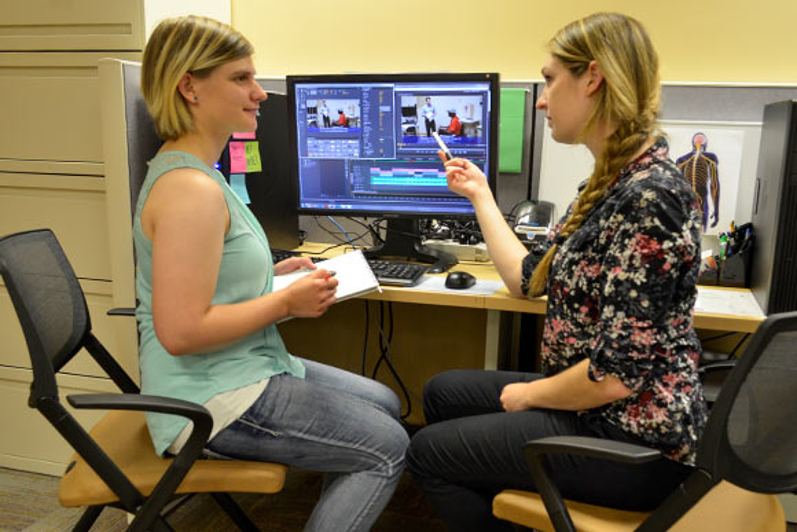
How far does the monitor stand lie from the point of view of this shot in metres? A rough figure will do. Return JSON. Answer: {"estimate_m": 2.9}
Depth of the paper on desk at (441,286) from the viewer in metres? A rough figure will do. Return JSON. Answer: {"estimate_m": 2.6}
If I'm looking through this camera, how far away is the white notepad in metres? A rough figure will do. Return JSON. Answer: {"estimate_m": 2.6}
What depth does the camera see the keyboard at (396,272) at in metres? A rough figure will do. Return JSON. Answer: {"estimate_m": 2.7}
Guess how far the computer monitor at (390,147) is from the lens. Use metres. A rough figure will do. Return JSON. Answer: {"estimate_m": 2.8}
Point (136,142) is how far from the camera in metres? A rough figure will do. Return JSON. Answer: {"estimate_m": 2.6}
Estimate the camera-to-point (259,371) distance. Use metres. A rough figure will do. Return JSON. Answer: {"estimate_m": 2.3}
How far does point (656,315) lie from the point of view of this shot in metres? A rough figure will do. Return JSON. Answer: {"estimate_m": 2.0}
